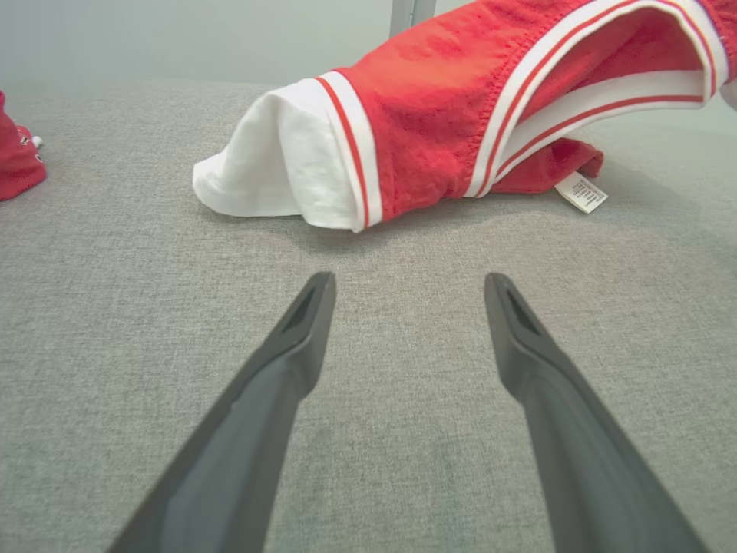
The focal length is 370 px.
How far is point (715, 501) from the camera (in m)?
0.154
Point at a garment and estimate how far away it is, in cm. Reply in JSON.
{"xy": [433, 124], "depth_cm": 19.5}
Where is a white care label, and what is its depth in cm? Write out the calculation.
Pixel: (576, 189)
Endpoints: (563, 179), (597, 205)
Span in pixels = √((597 - 563)² + (205 - 179)²) = 43 px
Physical span ≈ 3.1 cm
Distance = focal length · physical span / span in pixels = 370 · 3.1 / 43 = 26.7 cm
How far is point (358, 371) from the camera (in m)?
0.165
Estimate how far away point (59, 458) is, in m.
0.127
